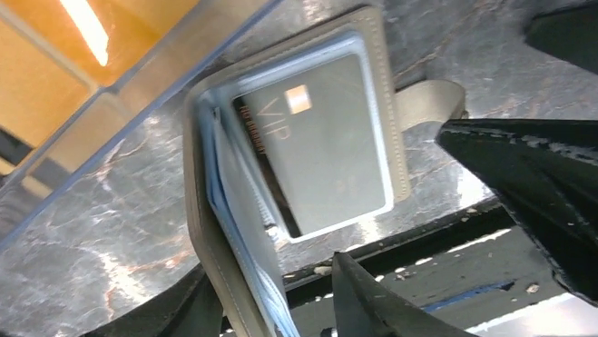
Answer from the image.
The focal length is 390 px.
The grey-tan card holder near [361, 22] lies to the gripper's right.
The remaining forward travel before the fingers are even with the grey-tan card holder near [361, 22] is 77 mm.
